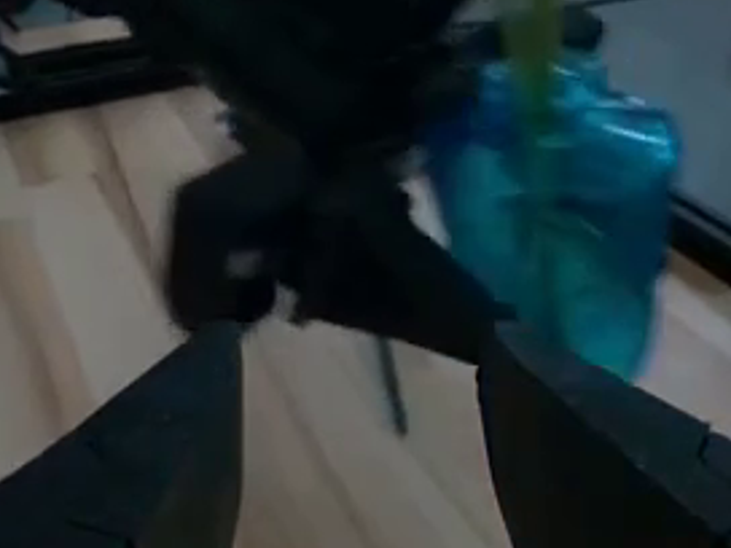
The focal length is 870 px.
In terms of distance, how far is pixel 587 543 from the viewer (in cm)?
8.1

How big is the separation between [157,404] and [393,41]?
0.20m

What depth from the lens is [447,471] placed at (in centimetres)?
33.1

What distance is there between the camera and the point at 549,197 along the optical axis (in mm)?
252

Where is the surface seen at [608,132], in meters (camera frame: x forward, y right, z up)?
(0.249, 0.067, 0.040)

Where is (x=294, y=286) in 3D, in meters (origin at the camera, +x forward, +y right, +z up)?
(0.259, -0.021, -0.003)

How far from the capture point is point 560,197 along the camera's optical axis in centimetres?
25.2

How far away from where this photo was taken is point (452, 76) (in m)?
0.27

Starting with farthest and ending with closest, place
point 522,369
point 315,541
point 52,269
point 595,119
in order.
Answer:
point 52,269 → point 315,541 → point 595,119 → point 522,369

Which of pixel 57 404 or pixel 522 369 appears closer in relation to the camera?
pixel 522 369

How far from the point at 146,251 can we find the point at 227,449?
371mm

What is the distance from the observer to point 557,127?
0.25m

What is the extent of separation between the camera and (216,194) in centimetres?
23.2

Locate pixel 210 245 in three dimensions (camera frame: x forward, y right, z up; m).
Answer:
(0.231, -0.041, 0.008)

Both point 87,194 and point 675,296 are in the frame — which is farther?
point 87,194

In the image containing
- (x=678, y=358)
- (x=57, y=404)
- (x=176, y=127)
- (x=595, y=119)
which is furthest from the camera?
(x=176, y=127)

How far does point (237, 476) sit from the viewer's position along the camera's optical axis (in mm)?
96

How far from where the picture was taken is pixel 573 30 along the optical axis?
0.30 metres

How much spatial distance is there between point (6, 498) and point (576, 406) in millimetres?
50

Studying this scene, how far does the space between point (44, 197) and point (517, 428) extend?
43.8 centimetres

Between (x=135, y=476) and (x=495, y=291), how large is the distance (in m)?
0.21

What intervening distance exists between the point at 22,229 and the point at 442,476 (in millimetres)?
265

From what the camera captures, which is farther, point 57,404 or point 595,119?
point 57,404
